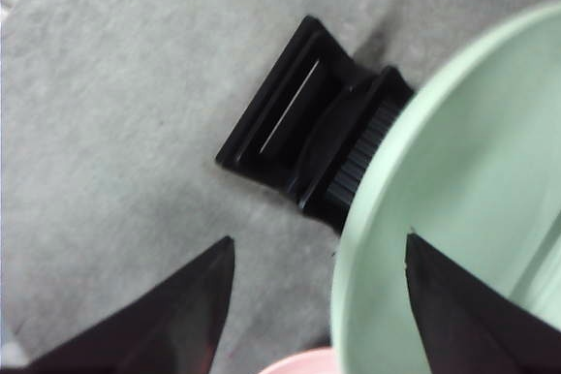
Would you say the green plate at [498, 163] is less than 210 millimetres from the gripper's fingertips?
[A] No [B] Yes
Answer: B
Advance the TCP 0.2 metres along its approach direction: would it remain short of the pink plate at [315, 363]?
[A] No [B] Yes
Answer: A
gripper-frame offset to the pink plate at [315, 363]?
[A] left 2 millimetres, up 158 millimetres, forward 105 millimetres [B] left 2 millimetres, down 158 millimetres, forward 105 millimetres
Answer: B
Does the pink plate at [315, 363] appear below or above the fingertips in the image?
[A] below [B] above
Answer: A
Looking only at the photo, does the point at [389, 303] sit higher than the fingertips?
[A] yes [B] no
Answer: B
